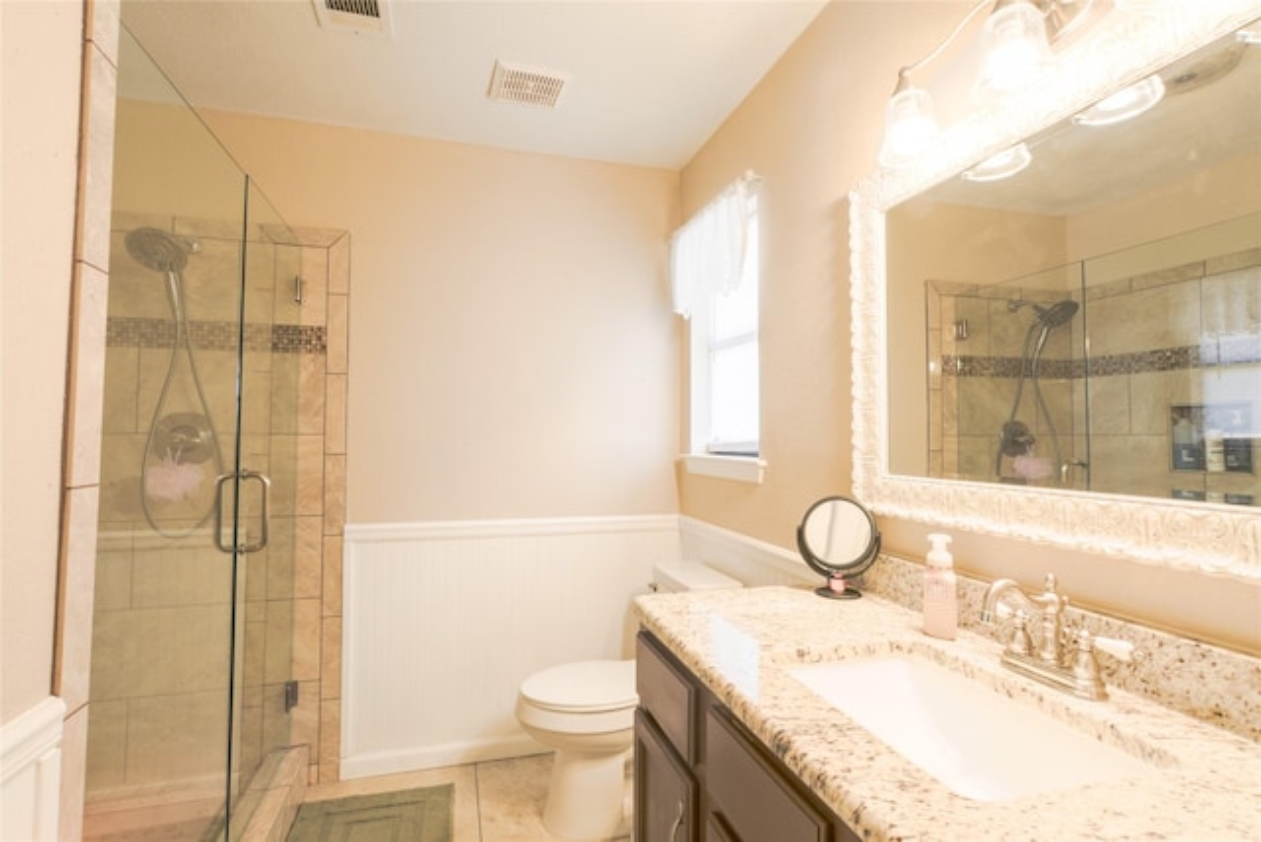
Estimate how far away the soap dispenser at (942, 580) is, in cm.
108.5
